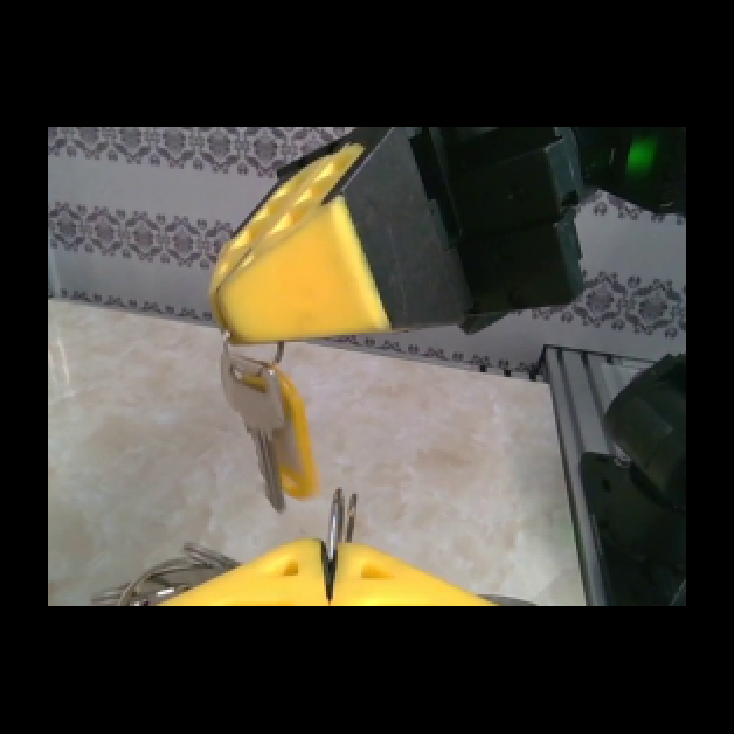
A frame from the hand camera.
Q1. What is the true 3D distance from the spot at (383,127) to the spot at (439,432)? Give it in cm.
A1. 42.1

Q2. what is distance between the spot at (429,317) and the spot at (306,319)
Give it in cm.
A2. 3.5

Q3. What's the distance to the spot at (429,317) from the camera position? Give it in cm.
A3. 15.1

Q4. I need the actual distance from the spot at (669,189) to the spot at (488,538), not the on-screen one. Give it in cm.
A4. 28.9

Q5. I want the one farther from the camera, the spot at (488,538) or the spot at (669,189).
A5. spot at (488,538)

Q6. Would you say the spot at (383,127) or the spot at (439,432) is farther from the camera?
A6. spot at (439,432)

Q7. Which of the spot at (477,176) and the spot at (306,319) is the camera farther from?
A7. spot at (477,176)

